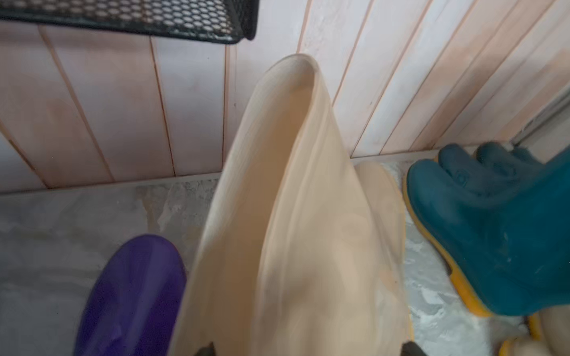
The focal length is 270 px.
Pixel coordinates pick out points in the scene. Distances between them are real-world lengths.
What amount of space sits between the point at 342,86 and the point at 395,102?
0.10 metres

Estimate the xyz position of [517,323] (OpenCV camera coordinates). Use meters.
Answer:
(0.332, 0.194, 0.339)

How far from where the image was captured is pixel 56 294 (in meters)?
0.27

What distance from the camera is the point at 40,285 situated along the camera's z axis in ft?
0.88

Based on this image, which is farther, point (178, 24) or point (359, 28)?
point (359, 28)

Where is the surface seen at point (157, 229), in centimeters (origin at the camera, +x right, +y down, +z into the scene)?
(-14.3, 5.6, 31.6)

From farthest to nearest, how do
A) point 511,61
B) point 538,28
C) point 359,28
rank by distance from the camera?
1. point 511,61
2. point 538,28
3. point 359,28

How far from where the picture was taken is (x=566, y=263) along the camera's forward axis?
0.25m

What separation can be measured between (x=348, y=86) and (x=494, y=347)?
0.38m

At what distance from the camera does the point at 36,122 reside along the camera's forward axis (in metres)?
0.28

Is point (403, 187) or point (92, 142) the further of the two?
point (403, 187)

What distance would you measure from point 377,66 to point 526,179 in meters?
0.21

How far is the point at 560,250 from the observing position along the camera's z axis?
251 millimetres

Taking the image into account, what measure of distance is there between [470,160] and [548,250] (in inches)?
8.21

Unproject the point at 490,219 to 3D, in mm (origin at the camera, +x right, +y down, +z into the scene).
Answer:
(256, 48, 309)

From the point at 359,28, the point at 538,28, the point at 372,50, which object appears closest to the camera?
the point at 359,28

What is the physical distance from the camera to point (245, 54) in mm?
286

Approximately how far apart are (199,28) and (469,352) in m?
0.42

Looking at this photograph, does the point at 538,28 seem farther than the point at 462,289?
Yes

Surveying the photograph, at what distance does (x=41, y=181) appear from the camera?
1.071 feet

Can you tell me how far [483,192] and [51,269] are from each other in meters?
0.56

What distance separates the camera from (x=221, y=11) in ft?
0.37

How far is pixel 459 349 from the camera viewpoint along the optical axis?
30.5 centimetres
